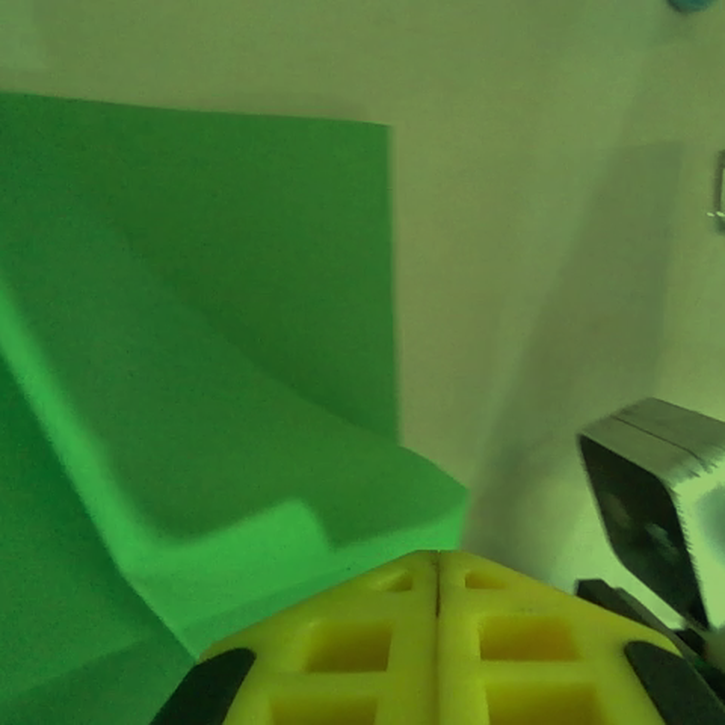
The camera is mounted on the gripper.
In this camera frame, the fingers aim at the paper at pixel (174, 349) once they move up.
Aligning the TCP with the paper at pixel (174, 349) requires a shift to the left.
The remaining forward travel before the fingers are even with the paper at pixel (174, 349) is 0.7 cm.
